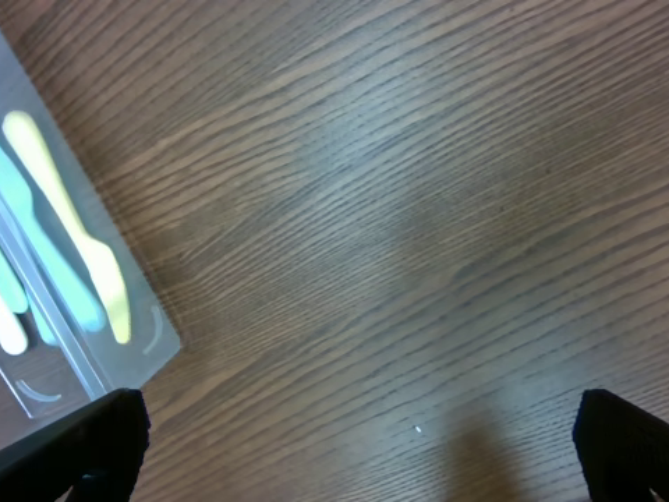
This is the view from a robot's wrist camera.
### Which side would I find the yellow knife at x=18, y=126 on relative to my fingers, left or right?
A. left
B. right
A

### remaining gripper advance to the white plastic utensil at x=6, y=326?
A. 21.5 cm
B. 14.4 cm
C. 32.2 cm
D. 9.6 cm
A

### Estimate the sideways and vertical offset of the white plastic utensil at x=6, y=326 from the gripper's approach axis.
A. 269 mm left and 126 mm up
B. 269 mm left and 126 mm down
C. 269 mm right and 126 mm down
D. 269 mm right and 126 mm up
B

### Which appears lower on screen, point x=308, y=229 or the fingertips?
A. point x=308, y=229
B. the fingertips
B

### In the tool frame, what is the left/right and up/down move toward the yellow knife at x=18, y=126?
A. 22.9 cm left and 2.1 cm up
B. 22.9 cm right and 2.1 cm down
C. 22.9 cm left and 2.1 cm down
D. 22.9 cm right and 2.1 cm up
A

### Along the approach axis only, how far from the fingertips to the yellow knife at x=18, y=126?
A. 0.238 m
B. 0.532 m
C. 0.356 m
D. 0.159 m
A

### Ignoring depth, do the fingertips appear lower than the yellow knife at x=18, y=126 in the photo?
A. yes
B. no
A

